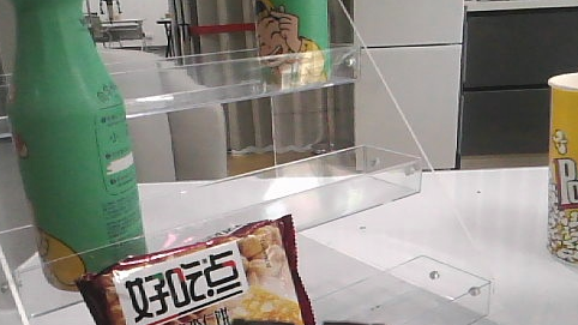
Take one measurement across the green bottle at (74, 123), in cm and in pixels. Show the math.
Physical size ~ 6.2 cm
Endpoints: (14, 135), (124, 114)
Size in the image = sqrt((124 - 14)**2 + (135 - 114)**2) = 112 px
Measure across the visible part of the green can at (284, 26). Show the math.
Physical size ~ 6.1 cm
Endpoints: (257, 27), (328, 25)
Size in the image = sqrt((328 - 257)**2 + (27 - 25)**2) = 71 px
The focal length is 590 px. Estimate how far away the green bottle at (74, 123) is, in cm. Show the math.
Distance = focal length * physical size / size in the image = 590 * 6.2 / 112 = 32.7 cm
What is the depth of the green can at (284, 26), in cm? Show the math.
Distance = focal length * physical size / size in the image = 590 * 6.1 / 71 = 50.7 cm
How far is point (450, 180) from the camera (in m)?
0.875
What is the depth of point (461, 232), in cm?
69.2
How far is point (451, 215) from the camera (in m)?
0.743
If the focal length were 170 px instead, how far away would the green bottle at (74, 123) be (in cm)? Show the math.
Distance = focal length * physical size / size in the image = 170 * 6.2 / 112 = 9.4 cm
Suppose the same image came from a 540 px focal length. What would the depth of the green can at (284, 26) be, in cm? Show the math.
Distance = focal length * physical size / size in the image = 540 * 6.1 / 71 = 46.4 cm
